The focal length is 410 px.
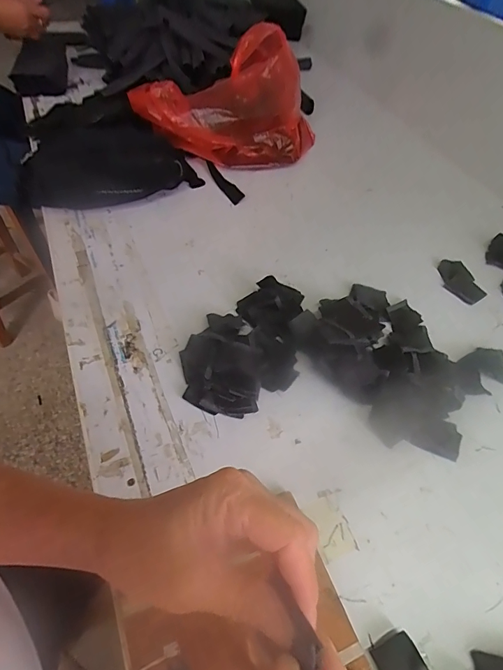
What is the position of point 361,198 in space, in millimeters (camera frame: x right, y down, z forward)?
(229, -284, 848)

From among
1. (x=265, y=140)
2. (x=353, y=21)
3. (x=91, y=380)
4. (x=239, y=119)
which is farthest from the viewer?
(x=353, y=21)

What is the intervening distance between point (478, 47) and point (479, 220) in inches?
12.80

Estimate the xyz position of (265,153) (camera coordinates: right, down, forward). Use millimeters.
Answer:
(30, -379, 853)

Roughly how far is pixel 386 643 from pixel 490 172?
0.834 m

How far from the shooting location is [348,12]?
43.99 inches

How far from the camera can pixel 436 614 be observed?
0.374m

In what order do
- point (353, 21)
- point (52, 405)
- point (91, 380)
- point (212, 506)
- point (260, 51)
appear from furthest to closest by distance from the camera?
point (52, 405) → point (353, 21) → point (260, 51) → point (91, 380) → point (212, 506)

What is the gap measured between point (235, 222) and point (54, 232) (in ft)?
0.997

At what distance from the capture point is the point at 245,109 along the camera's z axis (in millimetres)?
763

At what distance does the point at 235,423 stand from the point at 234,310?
17.6cm

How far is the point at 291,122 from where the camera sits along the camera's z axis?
82.8cm

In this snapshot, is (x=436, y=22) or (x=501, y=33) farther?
(x=436, y=22)

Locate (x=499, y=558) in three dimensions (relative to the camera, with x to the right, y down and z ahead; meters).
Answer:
(0.249, 0.224, 0.409)

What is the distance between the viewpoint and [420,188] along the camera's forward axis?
33.35 inches

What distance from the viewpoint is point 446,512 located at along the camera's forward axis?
432mm

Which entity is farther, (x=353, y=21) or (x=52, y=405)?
(x=52, y=405)

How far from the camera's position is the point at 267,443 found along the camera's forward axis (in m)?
0.467

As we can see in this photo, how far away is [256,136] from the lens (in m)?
0.837

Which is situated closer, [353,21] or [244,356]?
[244,356]

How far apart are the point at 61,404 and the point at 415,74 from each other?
133.5 cm

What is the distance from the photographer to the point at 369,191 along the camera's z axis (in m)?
0.838

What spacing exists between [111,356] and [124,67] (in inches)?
30.19
